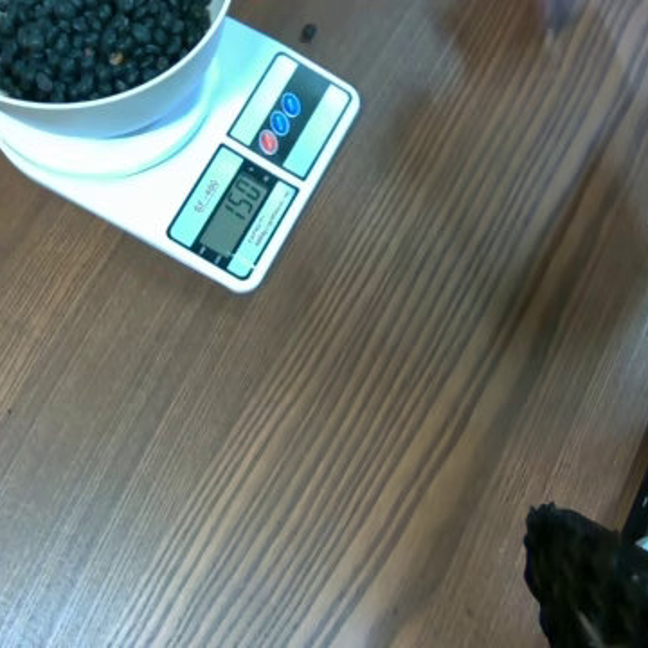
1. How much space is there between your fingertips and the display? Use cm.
27.9
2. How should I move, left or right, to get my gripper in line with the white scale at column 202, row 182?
left
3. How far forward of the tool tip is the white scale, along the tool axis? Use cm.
27.8
